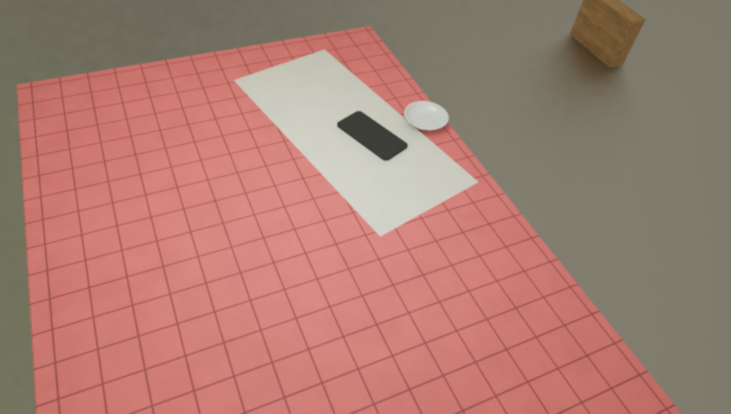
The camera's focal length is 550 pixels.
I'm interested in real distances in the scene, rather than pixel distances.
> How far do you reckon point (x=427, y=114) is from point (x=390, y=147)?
145 millimeters.
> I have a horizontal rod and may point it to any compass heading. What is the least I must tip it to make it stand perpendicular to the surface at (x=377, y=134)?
90°.
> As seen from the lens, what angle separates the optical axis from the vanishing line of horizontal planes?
48°.
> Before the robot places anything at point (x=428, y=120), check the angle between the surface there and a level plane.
0°.
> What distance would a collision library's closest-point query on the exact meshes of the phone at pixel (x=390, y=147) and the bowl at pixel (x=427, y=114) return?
41 millimeters.
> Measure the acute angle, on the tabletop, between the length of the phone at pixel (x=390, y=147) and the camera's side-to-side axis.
45°.
